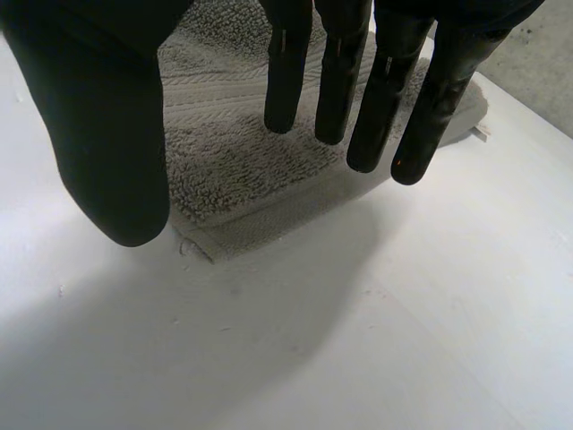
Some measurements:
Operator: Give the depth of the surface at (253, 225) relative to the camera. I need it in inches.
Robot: Its depth is about 5.7 inches.
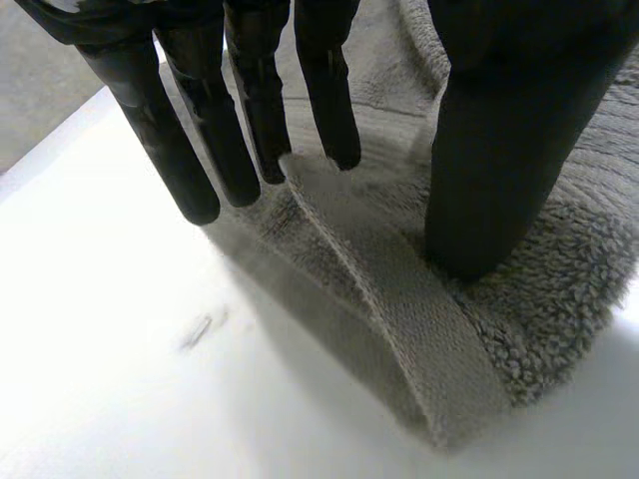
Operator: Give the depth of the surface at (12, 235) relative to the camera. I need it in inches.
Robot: Its depth is about 16.0 inches.
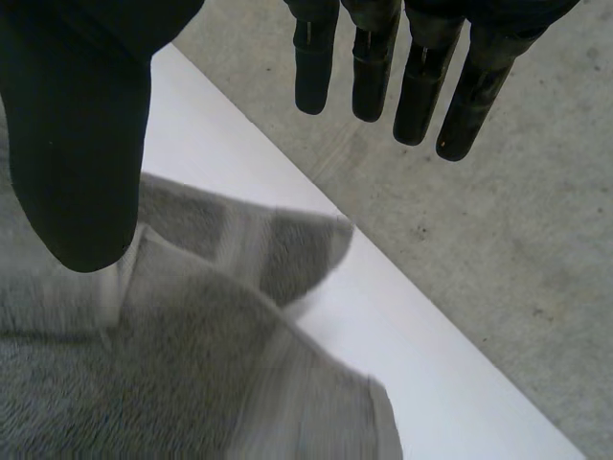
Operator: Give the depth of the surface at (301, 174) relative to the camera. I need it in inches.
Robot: Its depth is about 27.8 inches.
